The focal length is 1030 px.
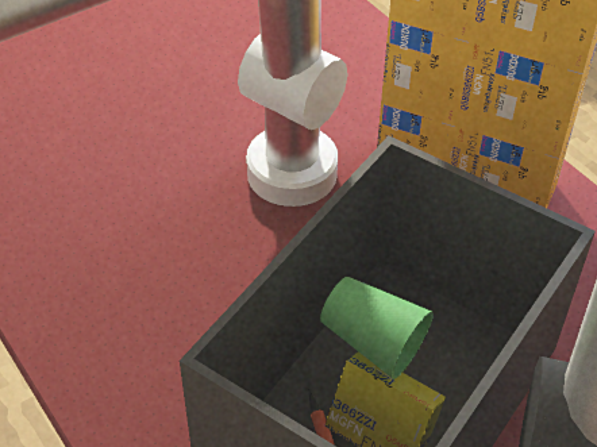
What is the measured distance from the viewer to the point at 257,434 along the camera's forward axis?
0.766 metres

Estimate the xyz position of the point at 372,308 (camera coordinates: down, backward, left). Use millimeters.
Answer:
(70, -851, -61)

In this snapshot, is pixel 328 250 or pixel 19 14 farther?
pixel 328 250

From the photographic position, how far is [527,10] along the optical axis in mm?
924

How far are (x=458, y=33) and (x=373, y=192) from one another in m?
0.175

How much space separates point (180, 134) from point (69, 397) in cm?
36.2

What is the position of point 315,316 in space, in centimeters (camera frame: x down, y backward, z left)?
(8.7, -95.9, -1.6)

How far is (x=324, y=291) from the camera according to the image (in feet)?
3.115

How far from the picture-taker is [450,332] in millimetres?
992

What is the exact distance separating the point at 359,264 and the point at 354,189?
0.124 m

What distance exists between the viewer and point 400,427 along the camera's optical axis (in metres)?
0.866

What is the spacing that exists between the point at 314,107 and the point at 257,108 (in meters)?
0.213

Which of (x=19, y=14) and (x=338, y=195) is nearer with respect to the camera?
(x=19, y=14)

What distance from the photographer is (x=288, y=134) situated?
104.9 cm

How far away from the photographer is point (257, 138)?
1.124 meters

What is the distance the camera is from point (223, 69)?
1.256 metres
